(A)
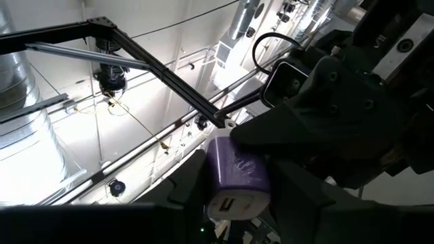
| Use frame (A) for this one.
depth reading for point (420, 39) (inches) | 4.1 |
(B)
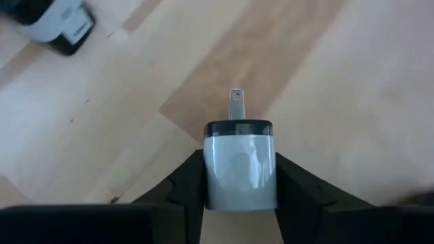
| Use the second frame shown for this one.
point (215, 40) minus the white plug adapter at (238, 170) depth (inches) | 1.7 |
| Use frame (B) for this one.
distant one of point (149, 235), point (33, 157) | point (33, 157) |
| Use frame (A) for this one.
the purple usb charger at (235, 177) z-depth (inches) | 3.5 |
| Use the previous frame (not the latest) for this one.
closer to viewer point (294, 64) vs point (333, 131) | point (333, 131) |
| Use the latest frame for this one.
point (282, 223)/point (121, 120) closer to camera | point (282, 223) |
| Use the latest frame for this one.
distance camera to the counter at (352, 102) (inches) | 4.6 |
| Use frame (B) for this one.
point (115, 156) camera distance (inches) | 4.4 |
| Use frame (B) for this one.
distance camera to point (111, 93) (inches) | 4.7 |
